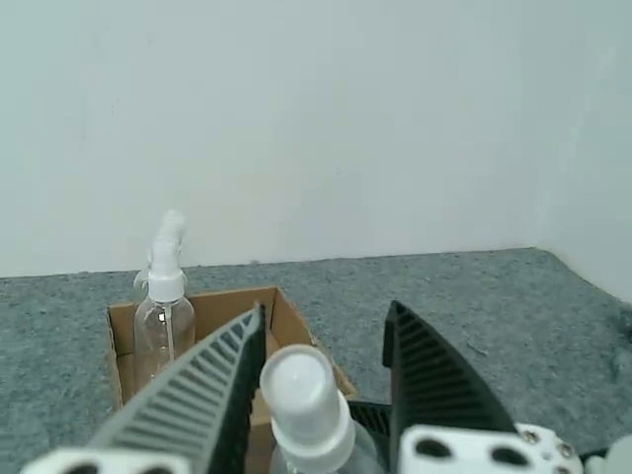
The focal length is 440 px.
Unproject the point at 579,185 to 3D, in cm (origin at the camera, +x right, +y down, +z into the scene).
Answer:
(44.3, -9.0, 75.2)

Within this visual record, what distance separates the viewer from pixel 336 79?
0.538 metres

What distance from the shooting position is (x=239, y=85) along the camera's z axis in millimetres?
495

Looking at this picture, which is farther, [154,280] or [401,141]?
[401,141]

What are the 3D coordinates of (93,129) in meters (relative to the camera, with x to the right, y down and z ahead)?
(-0.227, -0.111, 0.456)

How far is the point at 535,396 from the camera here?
0.449 meters

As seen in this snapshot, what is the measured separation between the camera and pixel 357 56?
0.536 meters

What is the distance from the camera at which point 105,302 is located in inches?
18.42

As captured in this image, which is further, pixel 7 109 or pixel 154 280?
pixel 7 109

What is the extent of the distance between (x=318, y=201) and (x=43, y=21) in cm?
35.3

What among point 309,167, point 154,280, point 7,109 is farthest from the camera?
point 309,167

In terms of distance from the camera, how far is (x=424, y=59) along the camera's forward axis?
1.885ft

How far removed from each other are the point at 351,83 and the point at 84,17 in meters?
0.291

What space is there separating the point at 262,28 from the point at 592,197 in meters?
0.596

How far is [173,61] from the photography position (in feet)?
1.503

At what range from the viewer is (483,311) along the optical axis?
58.8 cm

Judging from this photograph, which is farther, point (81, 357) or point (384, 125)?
point (384, 125)

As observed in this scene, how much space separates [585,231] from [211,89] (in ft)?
2.121

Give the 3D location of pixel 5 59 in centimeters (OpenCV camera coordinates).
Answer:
(-28.0, -16.2, 40.1)

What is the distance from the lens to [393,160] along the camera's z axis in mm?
626

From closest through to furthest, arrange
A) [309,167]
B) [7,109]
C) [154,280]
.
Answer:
1. [154,280]
2. [7,109]
3. [309,167]

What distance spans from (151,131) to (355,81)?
24.8 cm

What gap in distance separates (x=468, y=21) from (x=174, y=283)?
507 mm
